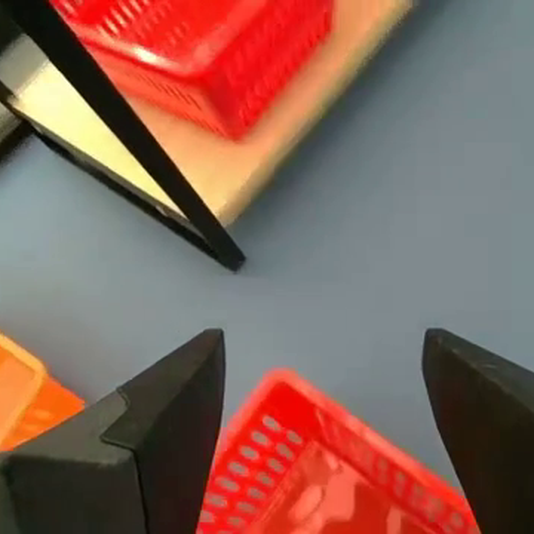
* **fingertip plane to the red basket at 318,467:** 7.4 cm
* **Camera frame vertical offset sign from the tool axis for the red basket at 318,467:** down
